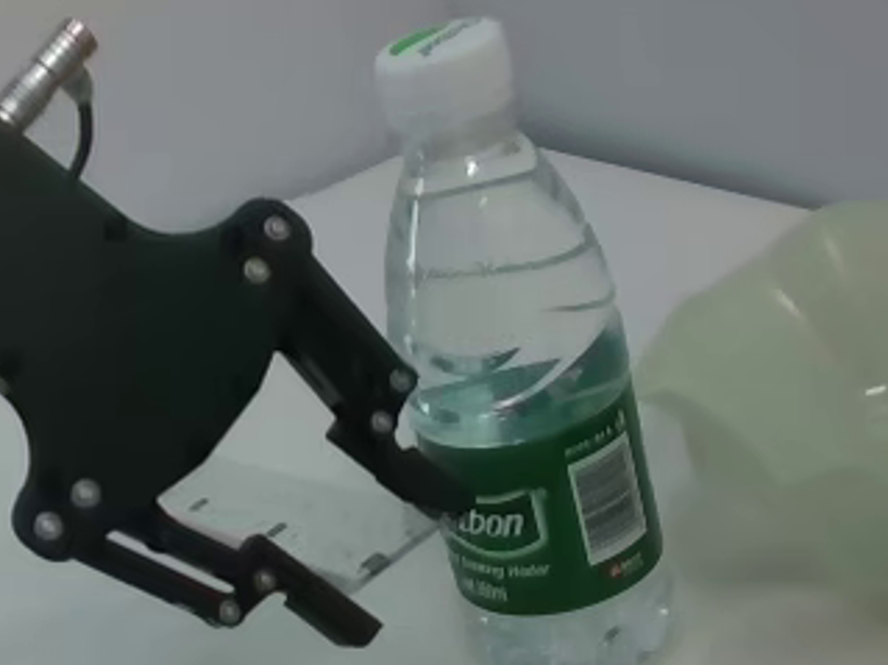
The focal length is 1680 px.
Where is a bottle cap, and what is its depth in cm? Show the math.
Location: (441, 76)
Opposite edges: (379, 94), (511, 58)
Apparent size = sqrt((511 - 379)^2 + (94 - 58)^2) = 137 px
True size: about 3.2 cm
Distance from the camera = focal length * true size / apparent size = 1680 * 3.2 / 137 = 39.2 cm
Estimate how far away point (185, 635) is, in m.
0.554
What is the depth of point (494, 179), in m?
0.406
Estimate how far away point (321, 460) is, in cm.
63.7
